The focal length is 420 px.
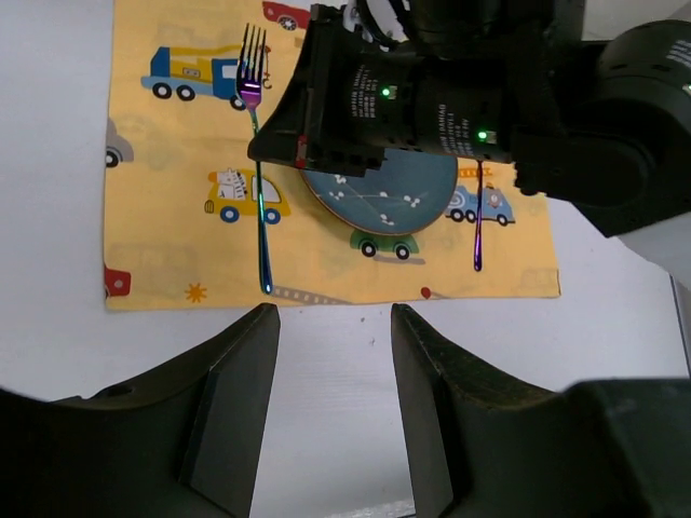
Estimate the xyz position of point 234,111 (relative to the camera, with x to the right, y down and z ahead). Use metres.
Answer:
(-0.122, -0.165, 0.452)

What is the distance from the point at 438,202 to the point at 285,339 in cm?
24.2

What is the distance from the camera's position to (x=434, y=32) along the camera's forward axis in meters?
0.186

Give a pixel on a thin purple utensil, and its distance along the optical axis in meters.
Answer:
(478, 231), 0.552 meters

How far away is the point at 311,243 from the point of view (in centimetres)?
45.7

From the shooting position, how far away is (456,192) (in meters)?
0.550

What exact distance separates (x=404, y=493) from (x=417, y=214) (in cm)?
30.7

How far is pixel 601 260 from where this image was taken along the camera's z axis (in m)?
0.638

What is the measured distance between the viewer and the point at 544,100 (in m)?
0.178

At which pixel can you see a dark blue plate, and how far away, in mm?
(378, 199), 491 mm

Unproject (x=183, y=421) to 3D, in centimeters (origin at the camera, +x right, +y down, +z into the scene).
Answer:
(-2.6, 2.5, 6.7)

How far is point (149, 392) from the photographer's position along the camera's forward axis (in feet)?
0.239

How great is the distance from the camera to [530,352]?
54.8 centimetres

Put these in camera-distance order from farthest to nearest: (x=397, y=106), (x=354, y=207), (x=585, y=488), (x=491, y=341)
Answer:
(x=491, y=341) > (x=354, y=207) > (x=397, y=106) > (x=585, y=488)

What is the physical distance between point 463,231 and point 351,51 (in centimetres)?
33.8

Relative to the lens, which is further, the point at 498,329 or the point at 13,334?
the point at 498,329

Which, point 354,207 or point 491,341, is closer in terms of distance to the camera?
point 354,207

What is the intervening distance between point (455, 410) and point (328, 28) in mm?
238

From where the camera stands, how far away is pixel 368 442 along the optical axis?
440 millimetres
